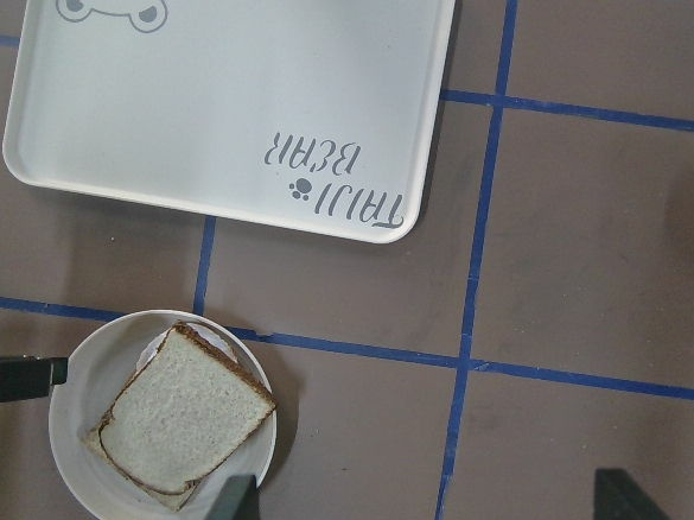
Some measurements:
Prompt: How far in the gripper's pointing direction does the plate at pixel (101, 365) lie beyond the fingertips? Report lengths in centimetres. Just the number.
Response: 33.0

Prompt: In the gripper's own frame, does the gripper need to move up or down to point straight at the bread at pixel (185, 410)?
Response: down

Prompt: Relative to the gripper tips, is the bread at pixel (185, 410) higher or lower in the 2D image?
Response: higher

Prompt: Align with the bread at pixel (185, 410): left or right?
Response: left

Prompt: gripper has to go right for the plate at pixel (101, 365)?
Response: no

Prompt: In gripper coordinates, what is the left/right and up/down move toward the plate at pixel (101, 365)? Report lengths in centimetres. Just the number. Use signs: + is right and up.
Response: -26.5, -5.1

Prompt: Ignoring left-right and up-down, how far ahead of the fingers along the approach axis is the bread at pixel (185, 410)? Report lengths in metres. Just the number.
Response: 0.294

